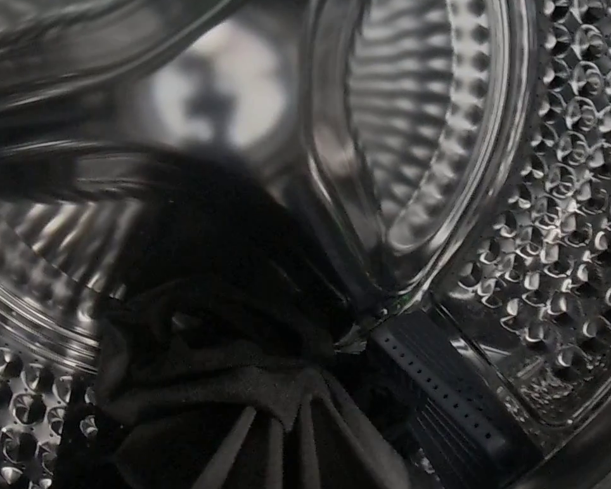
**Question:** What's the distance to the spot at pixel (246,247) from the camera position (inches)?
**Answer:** about 9.1 inches

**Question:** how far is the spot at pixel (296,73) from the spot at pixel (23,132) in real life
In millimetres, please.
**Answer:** about 163 millimetres

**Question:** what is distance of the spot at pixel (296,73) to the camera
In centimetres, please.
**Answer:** about 17.2 centimetres

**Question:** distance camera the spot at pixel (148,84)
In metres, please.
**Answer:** about 0.146 metres

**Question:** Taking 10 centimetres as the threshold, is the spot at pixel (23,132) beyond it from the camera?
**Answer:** yep

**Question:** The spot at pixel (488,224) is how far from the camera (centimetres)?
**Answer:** about 28.4 centimetres

